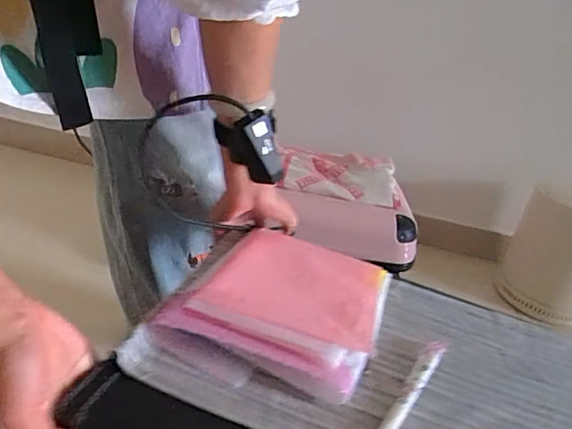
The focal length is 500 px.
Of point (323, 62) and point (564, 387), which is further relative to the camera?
point (323, 62)

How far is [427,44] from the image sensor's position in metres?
1.18

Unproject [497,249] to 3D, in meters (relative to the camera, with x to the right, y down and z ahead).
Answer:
(0.558, 0.092, 1.321)

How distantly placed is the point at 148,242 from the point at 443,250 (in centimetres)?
103.5

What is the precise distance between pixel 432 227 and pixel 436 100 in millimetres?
456

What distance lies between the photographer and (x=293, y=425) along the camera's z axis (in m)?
0.38

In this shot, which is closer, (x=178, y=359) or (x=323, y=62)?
(x=178, y=359)

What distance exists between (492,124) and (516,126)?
0.06 metres

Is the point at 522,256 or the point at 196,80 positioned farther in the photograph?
the point at 522,256

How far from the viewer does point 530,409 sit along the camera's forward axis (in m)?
0.45

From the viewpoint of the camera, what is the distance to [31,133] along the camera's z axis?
990 millimetres

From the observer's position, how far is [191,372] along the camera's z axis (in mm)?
401

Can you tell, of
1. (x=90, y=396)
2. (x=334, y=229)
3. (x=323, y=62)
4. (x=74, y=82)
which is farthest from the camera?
(x=323, y=62)

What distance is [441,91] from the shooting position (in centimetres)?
117.6

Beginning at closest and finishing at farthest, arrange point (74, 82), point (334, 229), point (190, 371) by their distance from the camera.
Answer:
point (190, 371) < point (74, 82) < point (334, 229)

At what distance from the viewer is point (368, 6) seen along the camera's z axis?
1.27 m

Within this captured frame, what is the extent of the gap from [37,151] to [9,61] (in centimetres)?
60.5

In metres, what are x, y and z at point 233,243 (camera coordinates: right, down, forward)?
(-0.058, 0.032, 0.554)

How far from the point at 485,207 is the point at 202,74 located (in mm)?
1016

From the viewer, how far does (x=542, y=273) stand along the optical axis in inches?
47.35

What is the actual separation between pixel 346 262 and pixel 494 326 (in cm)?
17.5

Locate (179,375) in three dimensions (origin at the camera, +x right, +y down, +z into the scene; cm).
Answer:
(-8.5, 12.9, 39.8)

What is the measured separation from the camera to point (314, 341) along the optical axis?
42.3 centimetres
